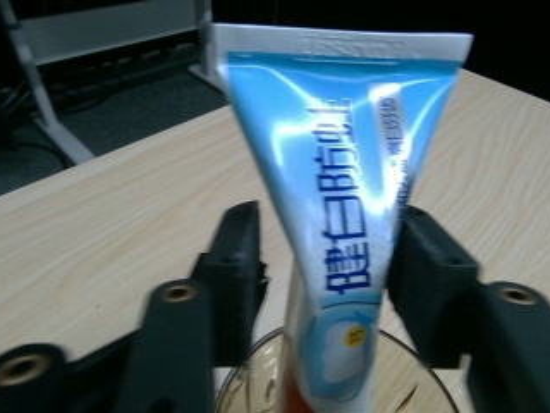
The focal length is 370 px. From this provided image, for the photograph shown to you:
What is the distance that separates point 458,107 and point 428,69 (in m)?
0.445

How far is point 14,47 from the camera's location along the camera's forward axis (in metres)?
1.260

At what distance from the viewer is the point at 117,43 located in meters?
1.528

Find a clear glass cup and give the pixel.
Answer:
[262,379]

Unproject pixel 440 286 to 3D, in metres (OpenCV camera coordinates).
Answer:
(0.032, 0.015, 0.070)

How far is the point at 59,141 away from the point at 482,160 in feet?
4.741

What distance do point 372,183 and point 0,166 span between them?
1.600m

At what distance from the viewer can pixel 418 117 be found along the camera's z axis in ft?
0.274

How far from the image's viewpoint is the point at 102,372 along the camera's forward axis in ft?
0.208

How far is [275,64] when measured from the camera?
0.082m

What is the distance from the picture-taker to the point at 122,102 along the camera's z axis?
1686mm

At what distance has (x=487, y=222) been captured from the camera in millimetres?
321

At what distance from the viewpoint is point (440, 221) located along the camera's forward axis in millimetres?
319

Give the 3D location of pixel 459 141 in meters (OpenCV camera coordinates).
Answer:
(0.209, -0.073, 0.412)

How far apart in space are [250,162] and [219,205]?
0.064 meters

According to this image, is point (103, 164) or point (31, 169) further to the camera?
point (31, 169)

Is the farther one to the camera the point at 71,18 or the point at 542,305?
the point at 71,18
